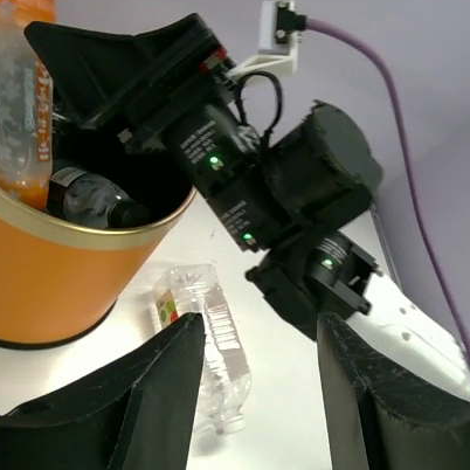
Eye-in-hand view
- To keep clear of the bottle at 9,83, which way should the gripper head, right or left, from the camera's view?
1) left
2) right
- 2
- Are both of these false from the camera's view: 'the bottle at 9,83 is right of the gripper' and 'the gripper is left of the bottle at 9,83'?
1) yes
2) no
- 1
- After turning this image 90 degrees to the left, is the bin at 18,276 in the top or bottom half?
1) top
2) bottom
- 2
